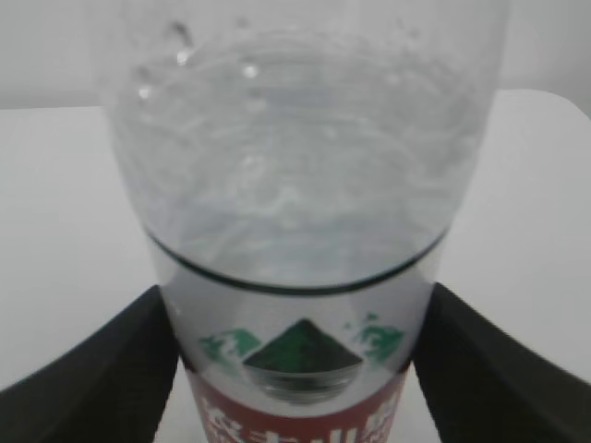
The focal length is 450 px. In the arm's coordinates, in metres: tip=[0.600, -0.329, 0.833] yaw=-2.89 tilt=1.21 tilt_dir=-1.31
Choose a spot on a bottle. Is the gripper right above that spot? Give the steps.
Bottle: pixel (295, 389)
Spot straight below the gripper: (292, 412)
Gap right in the image ≈ 0.000 m
Gap up in the image ≈ -0.033 m, ignoring height (the point only appears above the landing spot because of the viewpoint)
Image right, in the arm's axes = (cos(yaw), sin(yaw)) = (cos(-2.89), sin(-2.89)) = (-0.969, -0.249)
Image up, in the arm's axes = (-sin(yaw), cos(yaw)) = (0.249, -0.969)
Move = gap right * image right + gap up * image up = 0.000 * (-0.969, -0.249) + (-0.033) * (0.249, -0.969) = (-0.008, 0.032) m
Target = tip + move = (0.600, -0.329) + (-0.008, 0.032) = (0.592, -0.297) m
Distance to move = sqrt((-0.008)^2 + 0.032^2) = 0.033 m
Lined up (within 0.02 m)? 0.033 >= 0.02, so no
